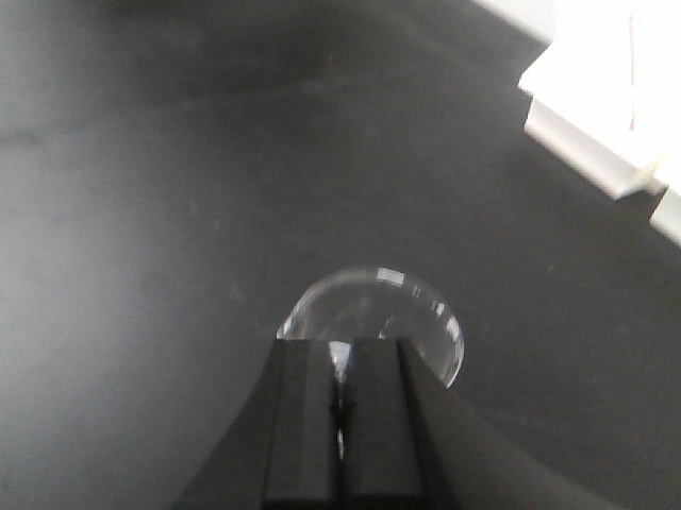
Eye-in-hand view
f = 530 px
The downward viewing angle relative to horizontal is 46 degrees.
